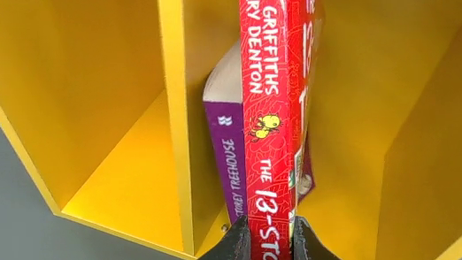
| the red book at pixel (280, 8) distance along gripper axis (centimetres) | 2.4 |
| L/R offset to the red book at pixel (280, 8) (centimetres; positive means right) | 0.2 |
